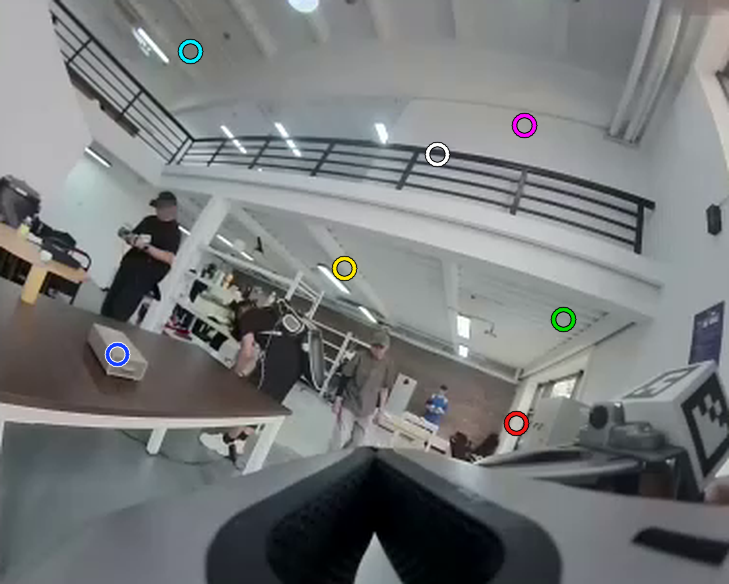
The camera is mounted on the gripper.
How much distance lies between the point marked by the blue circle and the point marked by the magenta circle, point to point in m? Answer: Looks like 4.31 meters.
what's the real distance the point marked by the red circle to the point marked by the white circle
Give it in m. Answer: About 5.78 meters.
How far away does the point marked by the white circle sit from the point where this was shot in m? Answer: It's about 3.19 meters away.
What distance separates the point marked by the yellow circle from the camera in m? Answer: Depth: 4.95 meters.
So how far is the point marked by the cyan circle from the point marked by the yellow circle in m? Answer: It's about 6.55 meters.
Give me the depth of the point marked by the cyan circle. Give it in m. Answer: Roughly 5.29 meters.
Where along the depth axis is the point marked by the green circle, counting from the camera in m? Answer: Estimated at 3.33 meters.
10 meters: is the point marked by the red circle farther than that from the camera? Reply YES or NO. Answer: NO
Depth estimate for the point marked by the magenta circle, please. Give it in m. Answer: It's roughly 3.15 meters from the lens.
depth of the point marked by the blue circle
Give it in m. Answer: 0.69 meters.
